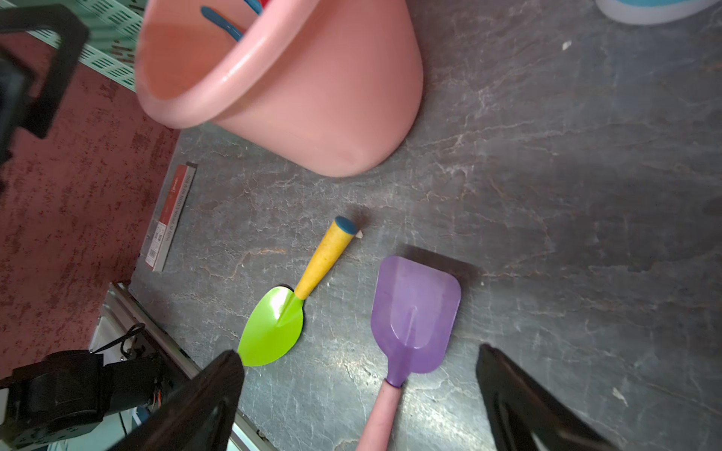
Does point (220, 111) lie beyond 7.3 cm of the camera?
yes
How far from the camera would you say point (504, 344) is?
around 19.4 cm
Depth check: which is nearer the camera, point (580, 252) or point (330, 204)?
point (580, 252)
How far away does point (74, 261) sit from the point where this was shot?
around 52.8 cm
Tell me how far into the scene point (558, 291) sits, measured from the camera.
around 18.5 cm
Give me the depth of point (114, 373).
around 35.5 cm
